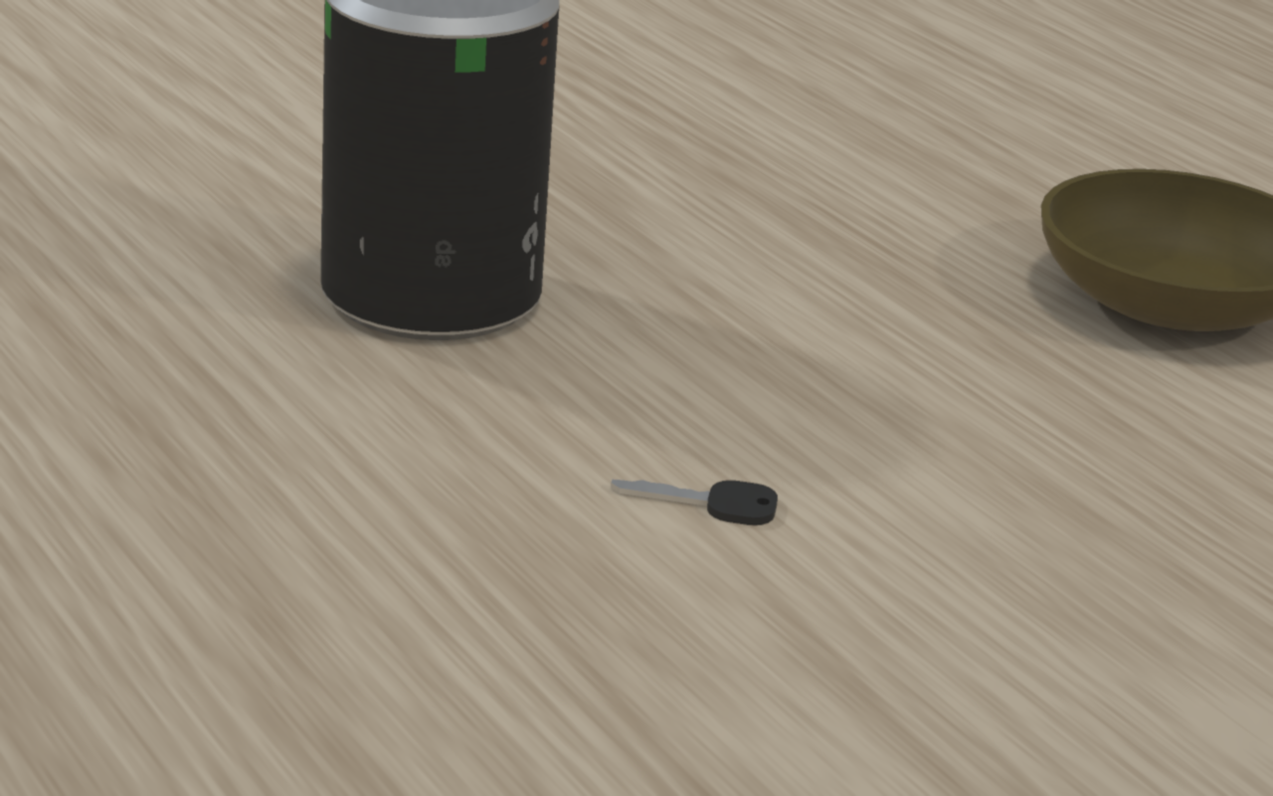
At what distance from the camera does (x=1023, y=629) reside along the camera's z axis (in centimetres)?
67.7

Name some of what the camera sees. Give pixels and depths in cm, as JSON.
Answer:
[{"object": "bowl", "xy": [1166, 245], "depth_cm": 89.8}]

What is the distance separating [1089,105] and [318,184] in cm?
33.6

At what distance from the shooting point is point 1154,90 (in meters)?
1.06

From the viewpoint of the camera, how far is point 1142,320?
0.84m

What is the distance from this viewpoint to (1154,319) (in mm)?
834

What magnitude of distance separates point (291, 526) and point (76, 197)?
237 mm

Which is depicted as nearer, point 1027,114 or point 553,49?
point 553,49

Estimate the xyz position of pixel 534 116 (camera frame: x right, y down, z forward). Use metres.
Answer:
(-0.032, -0.089, 0.780)

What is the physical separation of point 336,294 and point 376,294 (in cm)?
1.9

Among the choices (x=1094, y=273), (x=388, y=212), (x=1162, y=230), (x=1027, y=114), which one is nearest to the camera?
(x=388, y=212)

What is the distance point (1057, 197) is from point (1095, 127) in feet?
0.48

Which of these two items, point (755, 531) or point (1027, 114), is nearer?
point (755, 531)

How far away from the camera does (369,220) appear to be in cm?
78.4

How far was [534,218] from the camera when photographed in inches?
31.52

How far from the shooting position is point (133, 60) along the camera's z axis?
1.00 meters

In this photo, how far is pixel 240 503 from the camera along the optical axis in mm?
705

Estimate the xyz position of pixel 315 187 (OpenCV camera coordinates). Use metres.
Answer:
(-0.117, -0.077, 0.903)
